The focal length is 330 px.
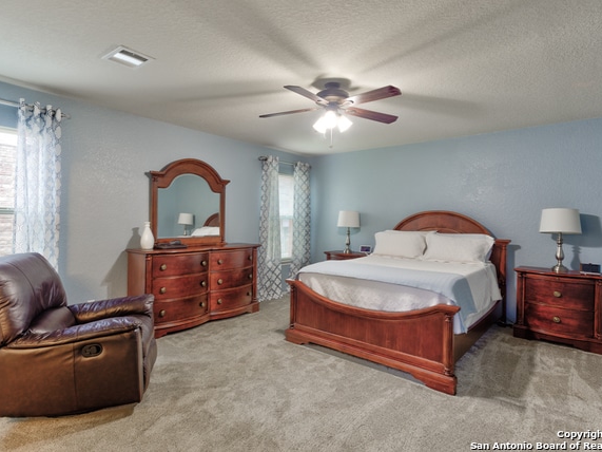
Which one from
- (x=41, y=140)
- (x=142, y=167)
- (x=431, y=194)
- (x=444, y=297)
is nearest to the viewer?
(x=444, y=297)

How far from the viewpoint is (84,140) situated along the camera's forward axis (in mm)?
3364

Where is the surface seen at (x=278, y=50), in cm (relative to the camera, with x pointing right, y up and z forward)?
(-15, 119, 225)

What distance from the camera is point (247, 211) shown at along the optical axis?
502cm

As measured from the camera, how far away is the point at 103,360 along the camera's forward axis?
1.93 metres

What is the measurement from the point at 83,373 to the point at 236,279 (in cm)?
242

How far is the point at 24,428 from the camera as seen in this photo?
194 centimetres

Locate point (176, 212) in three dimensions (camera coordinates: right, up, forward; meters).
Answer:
(-1.55, 0.16, 4.13)

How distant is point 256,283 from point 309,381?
224 centimetres

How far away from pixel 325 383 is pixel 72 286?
2.64 m

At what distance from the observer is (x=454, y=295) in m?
2.57

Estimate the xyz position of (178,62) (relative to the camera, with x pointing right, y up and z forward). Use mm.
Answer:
(-911, 1212, 2462)

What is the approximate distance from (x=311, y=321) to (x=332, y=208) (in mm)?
2800

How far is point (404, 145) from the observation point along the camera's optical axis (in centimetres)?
495

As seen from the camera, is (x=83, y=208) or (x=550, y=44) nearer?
(x=550, y=44)

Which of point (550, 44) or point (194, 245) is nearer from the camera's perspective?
point (550, 44)

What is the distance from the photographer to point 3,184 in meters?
2.95

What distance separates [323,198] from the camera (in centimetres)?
588

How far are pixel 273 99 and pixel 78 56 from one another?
5.11 ft

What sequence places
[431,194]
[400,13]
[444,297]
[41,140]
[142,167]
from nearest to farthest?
[400,13], [444,297], [41,140], [142,167], [431,194]

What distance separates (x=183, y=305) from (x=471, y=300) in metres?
2.91

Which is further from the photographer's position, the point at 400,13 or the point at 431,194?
the point at 431,194

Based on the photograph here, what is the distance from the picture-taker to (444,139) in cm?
458
